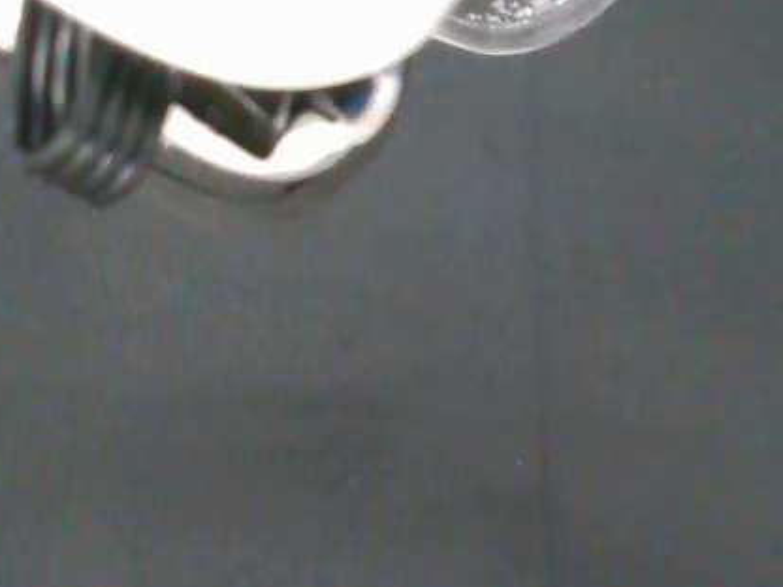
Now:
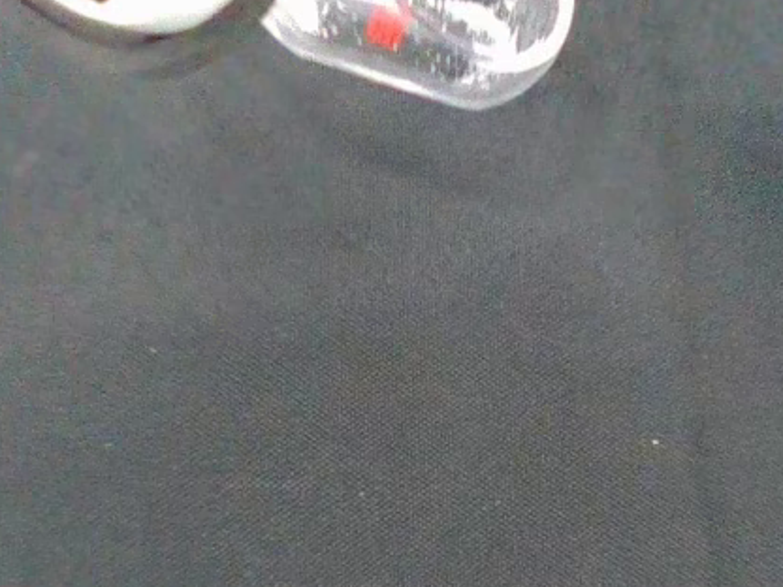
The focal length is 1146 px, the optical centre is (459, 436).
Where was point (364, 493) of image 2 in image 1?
[356, 475]
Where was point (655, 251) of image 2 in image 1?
[532, 351]
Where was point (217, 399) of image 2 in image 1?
[275, 418]
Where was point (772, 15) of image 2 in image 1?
[608, 223]
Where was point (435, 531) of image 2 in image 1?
[396, 499]
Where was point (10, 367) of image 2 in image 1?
[159, 393]
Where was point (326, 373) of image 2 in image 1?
[338, 407]
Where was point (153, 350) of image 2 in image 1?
[240, 388]
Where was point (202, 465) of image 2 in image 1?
[265, 454]
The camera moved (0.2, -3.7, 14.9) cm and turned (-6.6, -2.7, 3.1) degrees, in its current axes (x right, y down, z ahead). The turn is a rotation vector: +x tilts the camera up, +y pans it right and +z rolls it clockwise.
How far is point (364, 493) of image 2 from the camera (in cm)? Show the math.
Match in image 1: (356, 475)
Lens distortion: small
With the camera's turn undone = (356, 475) rotated by (6.6, 2.7, -3.1) degrees = (409, 347)
Parallax in y = 347 - 493 = -146 px
Pixels from centre = 347 - 436 = -89 px
Depth = (focal length * move down - pixels from centre * move ahead) / parallax = (1146 * (-3.7) - (-89) * 14.9) / (-146) = (-4240.2 - (-1326.1)) / (-146) = -2914.1 / (-146) = 20.0 cm
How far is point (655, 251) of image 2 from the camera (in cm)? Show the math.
Match in image 1: (532, 351)
Lens distortion: small
With the camera's turn undone = (532, 351) rotated by (6.6, 2.7, -3.1) degrees = (580, 211)
Parallax in x = 580 - 655 = -75 px
Pixels from centre = 580 - 459 = 121 px
Depth = (focal length * move right - pixels from centre * move ahead) / parallax = (1146 * 0.2 - 121 * 14.9) / (-75) = (229.2 - 1802.9) / (-75) = -1573.7 / (-75) = 21.0 cm
